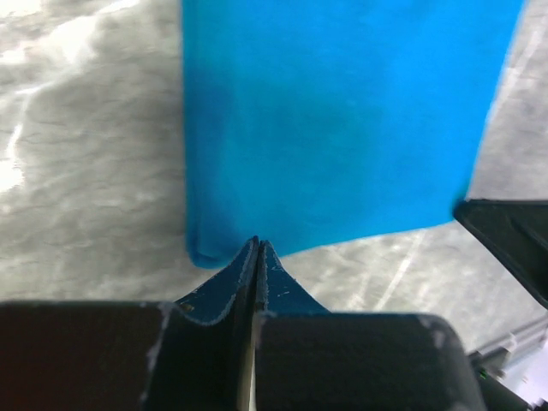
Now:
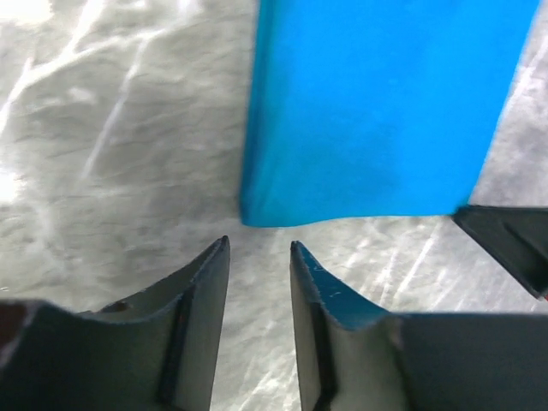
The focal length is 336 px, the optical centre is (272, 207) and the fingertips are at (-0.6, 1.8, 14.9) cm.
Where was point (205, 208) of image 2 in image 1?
[131, 263]
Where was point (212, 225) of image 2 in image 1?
[143, 278]
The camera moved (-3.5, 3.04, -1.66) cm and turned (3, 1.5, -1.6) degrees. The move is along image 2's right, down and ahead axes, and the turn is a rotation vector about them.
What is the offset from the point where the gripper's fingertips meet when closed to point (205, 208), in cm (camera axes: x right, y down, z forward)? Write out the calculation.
Match in image 1: (131, 263)
Lens distortion: small
Without the rotation = (131, 263) rotated by (-3, -1.5, 1.6) degrees = (117, 278)
Parallax in x = 117 - 205 = -88 px
Pixels from centre = 117 - 272 = -155 px
Depth = (focal length * move right - pixels from centre * move ahead) / parallax = (336 * (-3.5) - (-155) * (-1.66)) / (-88) = (-1176 - 257.3) / (-88) = -1433.3 / (-88) = 16.3 cm
Right of the camera = (x - centre x) * depth / focal length = (205 - 272) * 16.3 / 336 = -3.3 cm
Down from the camera = (y - centre y) * depth / focal length = (208 - 207) * 16.3 / 336 = 0.0 cm
Offset = (right, down, depth) - fingertips = (-3.3, 0.0, 16.3) - (-0.6, 1.8, 14.9) = (-2.7, -1.8, 1.4) cm
If I closed now, would that point be between the fingertips? no
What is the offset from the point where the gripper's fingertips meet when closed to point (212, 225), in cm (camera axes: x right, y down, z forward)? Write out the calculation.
Match in image 1: (143, 278)
Lens distortion: small
Without the rotation = (143, 278) rotated by (-3, -1.5, 1.6) degrees = (129, 294)
Parallax in x = 129 - 212 = -83 px
Pixels from centre = 129 - 272 = -143 px
Depth = (focal length * move right - pixels from centre * move ahead) / parallax = (336 * (-3.5) - (-143) * (-1.66)) / (-83) = (-1176 - 237.38) / (-83) = -1413.38 / (-83) = 17.0 cm
Right of the camera = (x - centre x) * depth / focal length = (212 - 272) * 17.0 / 336 = -3.0 cm
Down from the camera = (y - centre y) * depth / focal length = (225 - 207) * 17.0 / 336 = 0.9 cm
Offset = (right, down, depth) - fingertips = (-3.0, 0.9, 17.0) - (-0.6, 1.8, 14.9) = (-2.4, -0.9, 2.1) cm
If I closed now, would that point be between the fingertips? no
